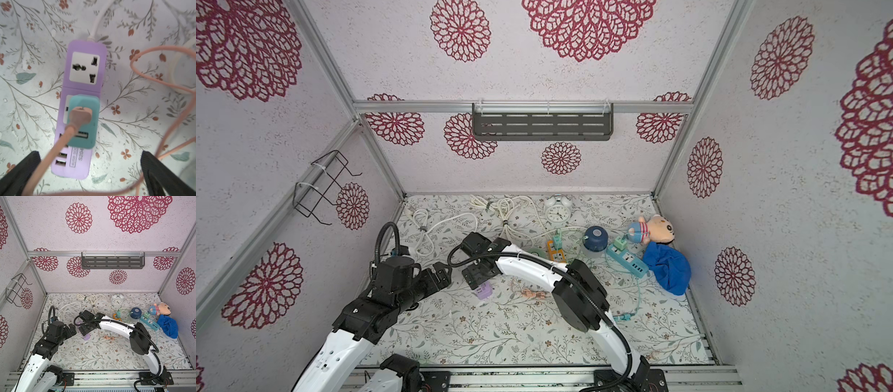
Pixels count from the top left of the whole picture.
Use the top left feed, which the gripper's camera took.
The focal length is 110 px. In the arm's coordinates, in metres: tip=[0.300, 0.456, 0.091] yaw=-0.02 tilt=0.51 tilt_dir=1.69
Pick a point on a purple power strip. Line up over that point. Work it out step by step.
Purple power strip: at (84, 46)
Spot straight below the gripper: (94, 134)
Offset right in the image ≈ -0.011 m
Offset up in the image ≈ 0.106 m
Image right, in the arm's axes = (cos(yaw), sin(yaw)) = (cos(-0.02), sin(-0.02)) = (1.000, -0.020)
Image up, in the arm's axes = (-sin(yaw), cos(yaw)) = (0.020, 1.000)
Move = offset right × image right + offset up × image up = -0.011 × (1.000, -0.020) + 0.106 × (0.020, 1.000) = (-0.009, 0.106) m
New position = tip + move = (0.300, 0.456) + (-0.009, 0.106) = (0.291, 0.562) m
Length of the move = √((-0.009)² + 0.106²) = 0.106 m
Lined up already (within 0.02 m)? 0.106 ≥ 0.02, so no
